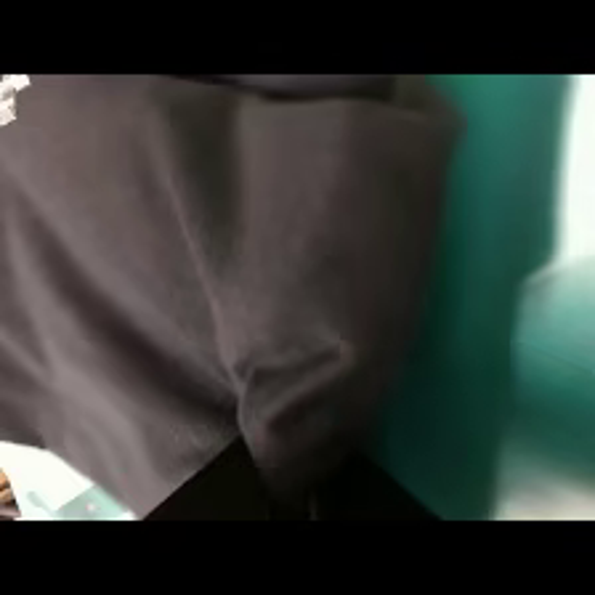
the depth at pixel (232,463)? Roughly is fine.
Approximately 13 centimeters

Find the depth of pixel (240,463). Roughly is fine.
Approximately 13 centimeters

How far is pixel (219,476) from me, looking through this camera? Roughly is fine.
Approximately 12 centimeters

